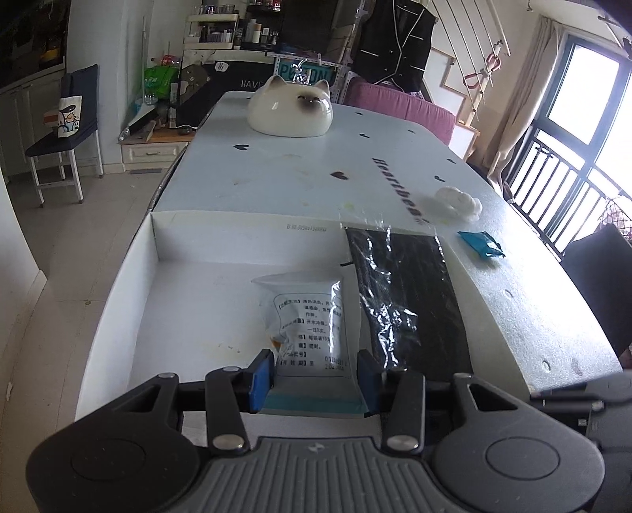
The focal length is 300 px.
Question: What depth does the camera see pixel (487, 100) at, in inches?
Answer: 77.0 in

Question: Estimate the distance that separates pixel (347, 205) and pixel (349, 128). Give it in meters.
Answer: 0.393 m

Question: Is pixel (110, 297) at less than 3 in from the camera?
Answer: no

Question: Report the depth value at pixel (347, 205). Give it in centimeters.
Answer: 36.9 cm

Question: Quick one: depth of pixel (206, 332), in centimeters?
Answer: 19.9 cm

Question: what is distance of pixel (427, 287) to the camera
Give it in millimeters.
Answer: 233 mm

